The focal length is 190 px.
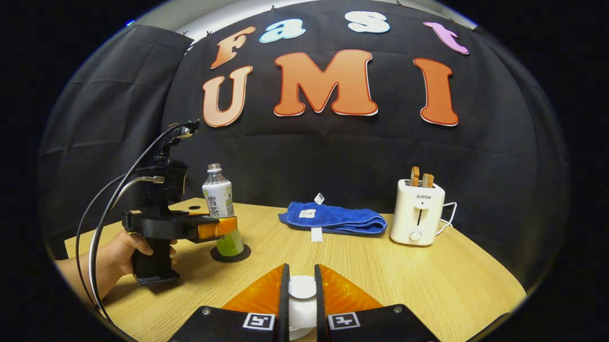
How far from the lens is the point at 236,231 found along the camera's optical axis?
0.330m

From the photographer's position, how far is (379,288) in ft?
0.701

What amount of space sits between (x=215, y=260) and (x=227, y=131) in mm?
593

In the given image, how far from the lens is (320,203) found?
64.0 cm

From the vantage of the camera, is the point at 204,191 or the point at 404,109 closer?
the point at 204,191

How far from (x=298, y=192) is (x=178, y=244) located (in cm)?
45.5

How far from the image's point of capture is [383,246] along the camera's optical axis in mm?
368

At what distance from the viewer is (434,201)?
1.046 ft

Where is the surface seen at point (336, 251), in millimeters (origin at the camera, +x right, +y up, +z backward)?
(72, -202, -358)

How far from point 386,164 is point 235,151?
580 mm

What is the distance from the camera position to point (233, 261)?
0.295 m

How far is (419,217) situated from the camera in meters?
0.334

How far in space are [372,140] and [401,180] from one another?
0.570ft

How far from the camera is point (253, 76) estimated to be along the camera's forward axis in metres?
0.641

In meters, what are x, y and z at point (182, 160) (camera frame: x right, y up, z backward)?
(-0.655, 0.081, -0.809)

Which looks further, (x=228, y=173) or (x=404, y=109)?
(x=228, y=173)

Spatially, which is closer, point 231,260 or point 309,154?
point 231,260
